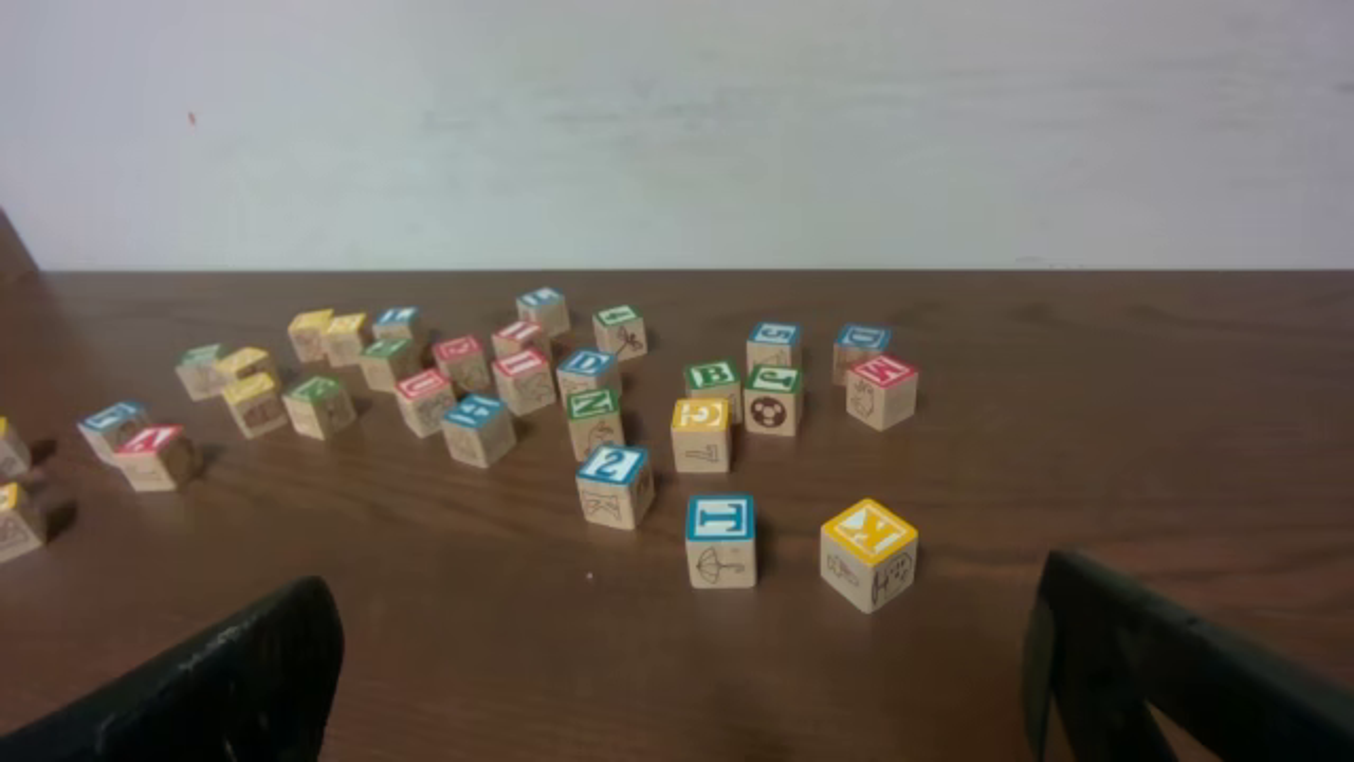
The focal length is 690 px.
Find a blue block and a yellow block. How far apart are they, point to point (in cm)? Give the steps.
Blue block: pixel (722, 530), depth ≈ 30.3 cm
Yellow block: pixel (868, 553), depth ≈ 28.4 cm
Gap across the image ≈ 5.9 cm
Depth gap = 30.3 - 28.4 = 1.9 cm
Distance = √(gap across the image² + depth gap²) = √(5.9² + 1.9²) = 6.2 cm
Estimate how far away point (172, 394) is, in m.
0.53
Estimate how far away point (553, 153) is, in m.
0.62
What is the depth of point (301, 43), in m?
0.62
